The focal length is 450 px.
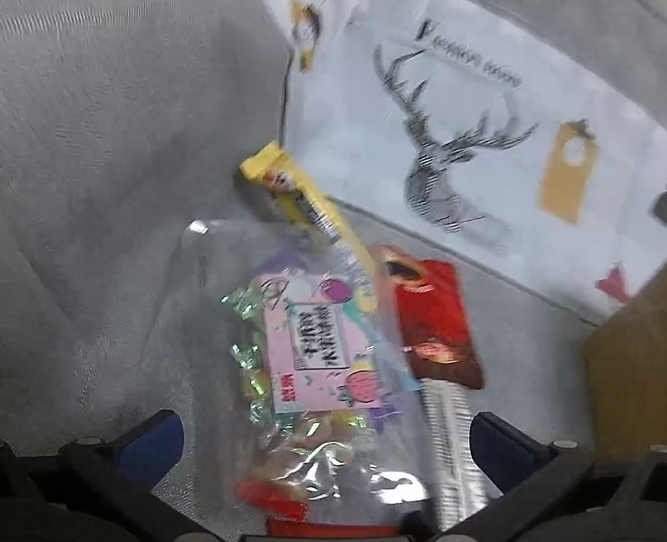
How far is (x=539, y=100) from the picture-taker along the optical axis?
43.3 centimetres

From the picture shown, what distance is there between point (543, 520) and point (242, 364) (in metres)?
0.154

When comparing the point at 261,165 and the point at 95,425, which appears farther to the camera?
the point at 261,165

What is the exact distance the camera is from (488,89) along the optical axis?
0.430 meters

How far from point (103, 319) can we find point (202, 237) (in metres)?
0.098

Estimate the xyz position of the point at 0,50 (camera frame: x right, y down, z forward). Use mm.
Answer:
(-81, -57, 75)

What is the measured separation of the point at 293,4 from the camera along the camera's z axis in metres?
0.258

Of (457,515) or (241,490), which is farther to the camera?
(457,515)

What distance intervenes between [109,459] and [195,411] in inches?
4.11

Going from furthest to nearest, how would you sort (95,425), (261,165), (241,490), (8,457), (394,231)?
(394,231) > (261,165) > (241,490) > (95,425) > (8,457)

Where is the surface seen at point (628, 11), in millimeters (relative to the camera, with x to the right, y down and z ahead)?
(360, -331, 384)

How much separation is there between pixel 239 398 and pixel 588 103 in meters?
0.493

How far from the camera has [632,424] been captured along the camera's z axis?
25.2 cm

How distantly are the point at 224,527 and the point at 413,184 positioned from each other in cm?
32.9

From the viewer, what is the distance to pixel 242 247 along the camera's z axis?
0.235m

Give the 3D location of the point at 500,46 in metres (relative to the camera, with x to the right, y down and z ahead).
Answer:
(0.184, -0.253, 0.421)

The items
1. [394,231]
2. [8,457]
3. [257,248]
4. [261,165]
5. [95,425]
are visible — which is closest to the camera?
[8,457]

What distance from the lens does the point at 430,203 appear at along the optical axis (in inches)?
15.48

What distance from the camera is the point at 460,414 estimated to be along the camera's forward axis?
0.243 metres

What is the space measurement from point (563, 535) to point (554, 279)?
38.4cm

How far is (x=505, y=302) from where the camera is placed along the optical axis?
340 mm

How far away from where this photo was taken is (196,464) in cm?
17.1

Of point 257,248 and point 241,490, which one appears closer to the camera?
point 241,490
